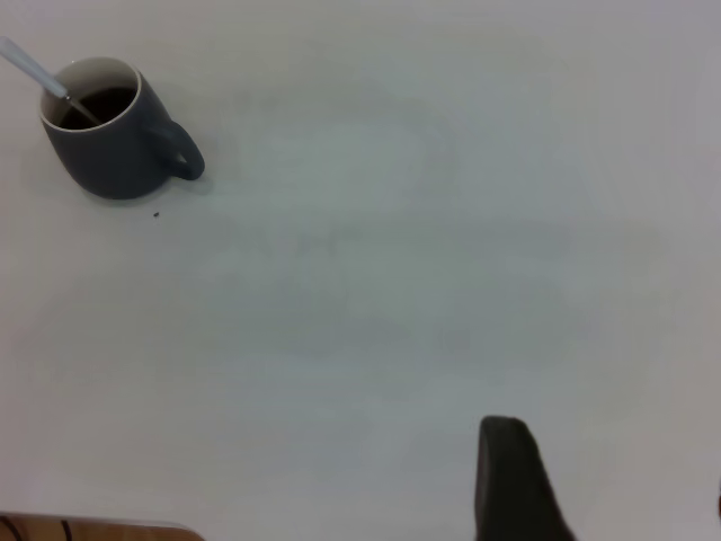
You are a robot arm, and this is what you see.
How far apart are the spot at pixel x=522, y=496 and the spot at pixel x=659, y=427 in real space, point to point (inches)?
16.9 inches

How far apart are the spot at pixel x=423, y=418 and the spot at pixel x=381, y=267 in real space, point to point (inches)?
5.1 inches

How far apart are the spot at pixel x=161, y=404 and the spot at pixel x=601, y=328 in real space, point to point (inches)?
12.9 inches

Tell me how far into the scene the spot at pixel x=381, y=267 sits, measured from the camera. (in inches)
21.7 inches

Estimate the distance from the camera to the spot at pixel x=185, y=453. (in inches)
18.8 inches

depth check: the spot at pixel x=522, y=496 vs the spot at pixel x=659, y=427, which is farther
The spot at pixel x=659, y=427

